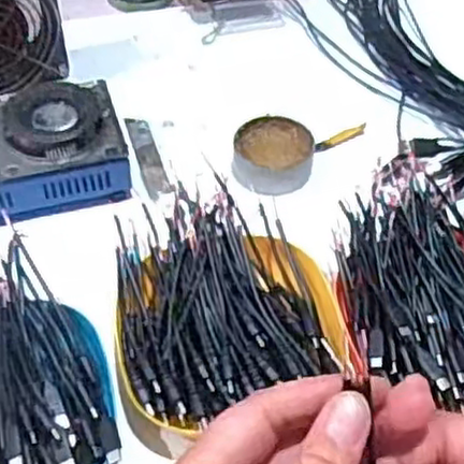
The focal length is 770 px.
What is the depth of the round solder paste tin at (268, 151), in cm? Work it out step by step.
Edges: (232, 153), (314, 153)
True size: about 6.5 cm
Size in the image = 314 - 232 = 82 px
Distance = focal length * true size / size in the image = 770 * 6.5 / 82 = 61.0 cm
